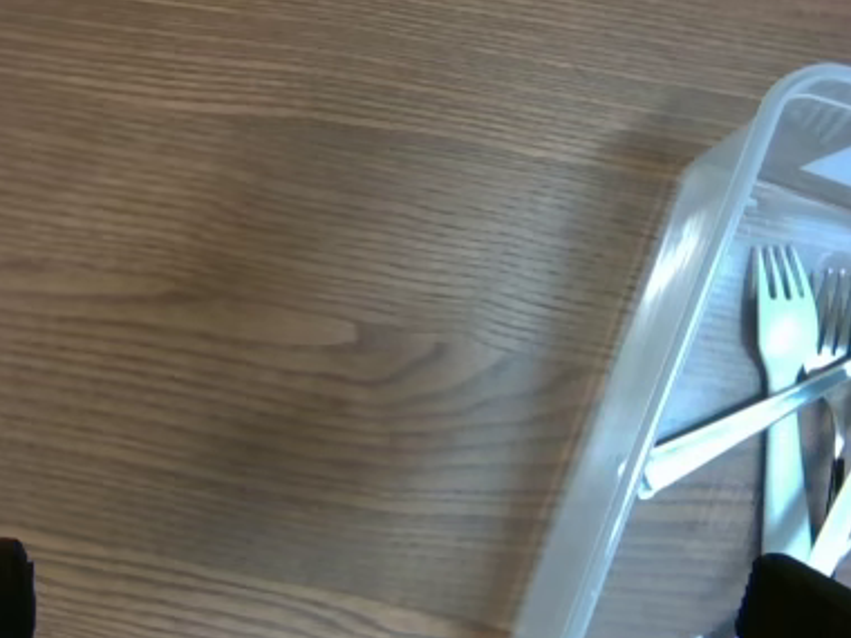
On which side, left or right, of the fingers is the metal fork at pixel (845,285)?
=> Looks like right.
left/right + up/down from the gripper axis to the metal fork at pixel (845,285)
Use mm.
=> You'd move 204 mm to the right and 57 mm down.
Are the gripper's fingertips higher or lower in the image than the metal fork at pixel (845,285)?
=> The gripper's fingertips are lower in the image.
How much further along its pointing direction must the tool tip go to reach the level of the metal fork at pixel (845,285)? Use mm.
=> About 229 mm.
